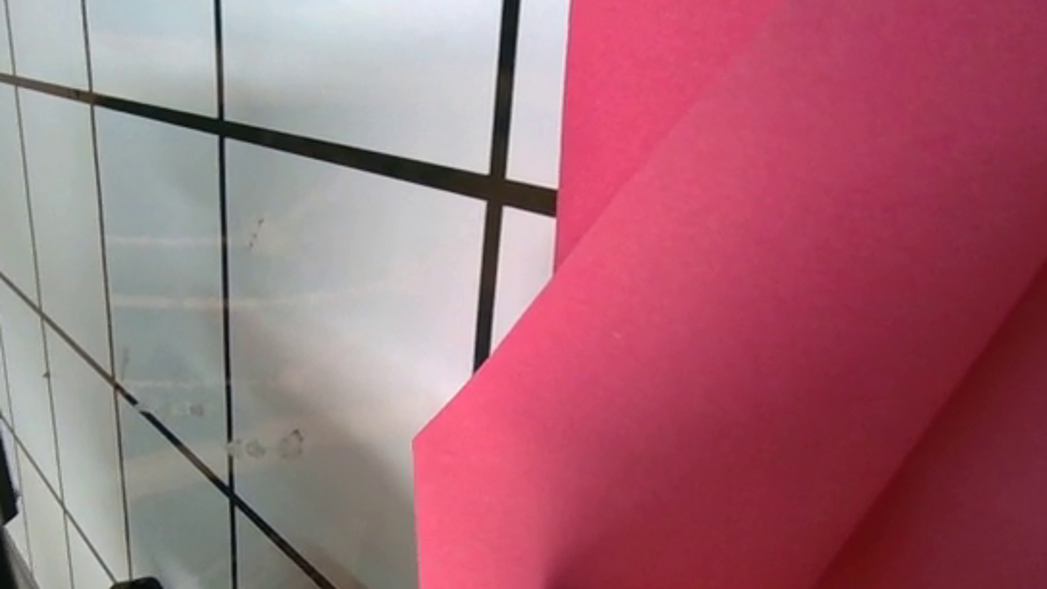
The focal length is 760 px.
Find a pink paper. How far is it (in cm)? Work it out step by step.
Pixel: (765, 318)
Edges: (642, 164), (954, 385)
Apparent size = √((954 - 642)² + (385 - 164)²) = 382 px
Physical size ≈ 3.7 cm
Distance = focal length × physical size / apparent size = 760 × 3.7 / 382 = 7.4 cm
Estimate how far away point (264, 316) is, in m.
0.18
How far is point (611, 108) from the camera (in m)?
0.10
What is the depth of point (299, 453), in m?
0.18
